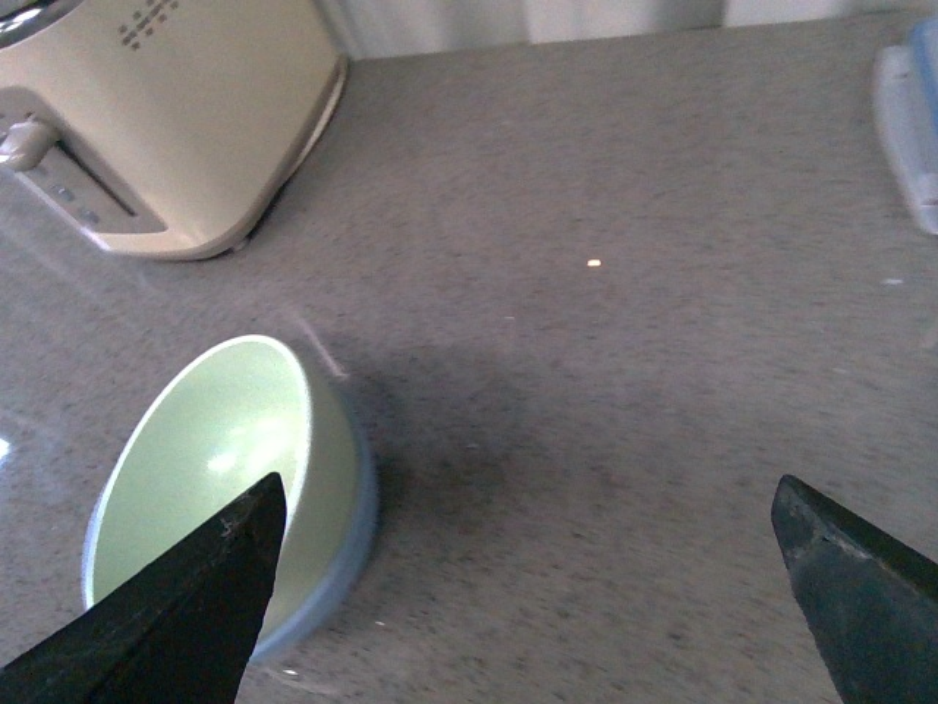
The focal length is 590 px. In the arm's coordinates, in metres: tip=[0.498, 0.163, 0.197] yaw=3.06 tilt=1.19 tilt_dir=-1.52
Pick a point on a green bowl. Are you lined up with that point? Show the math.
Green bowl: at (242, 417)
Where the gripper would land if lowered vertically: (610, 658)
Offset right in the picture ~ -0.163 m
Offset up in the picture ~ 0.109 m
Picture right, in the arm's axes = (cos(yaw), sin(yaw)) = (cos(3.06), sin(3.06)) = (-0.997, 0.082)
Picture up, in the arm's axes = (-sin(yaw), cos(yaw)) = (-0.082, -0.997)
Move = offset right * picture right + offset up * picture up = -0.163 * (-0.997, 0.082) + 0.109 * (-0.082, -0.997) = (0.154, -0.122) m
Goal = tip + move = (0.498, 0.163) + (0.154, -0.122) = (0.652, 0.041) m
Distance to move = sqrt(0.154**2 + (-0.122)**2) = 0.196 m
Lined up (within 0.02 m)? 0.196 >= 0.02, so no
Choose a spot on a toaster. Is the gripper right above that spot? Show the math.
Toaster: at (157, 118)
Where the gripper would land if lowered vertically: (610, 658)
Offset right in the picture ~ -0.213 m
Offset up in the picture ~ 0.273 m
Picture right, in the arm's axes = (cos(yaw), sin(yaw)) = (cos(3.06), sin(3.06)) = (-0.997, 0.082)
Picture up, in the arm's axes = (-sin(yaw), cos(yaw)) = (-0.082, -0.997)
Move = offset right * picture right + offset up * picture up = -0.213 * (-0.997, 0.082) + 0.273 * (-0.082, -0.997) = (0.190, -0.290) m
Goal = tip + move = (0.498, 0.163) + (0.190, -0.290) = (0.688, -0.127) m
Distance to move = sqrt(0.190**2 + (-0.290)**2) = 0.347 m
Lined up (within 0.02 m)? 0.347 >= 0.02, so no
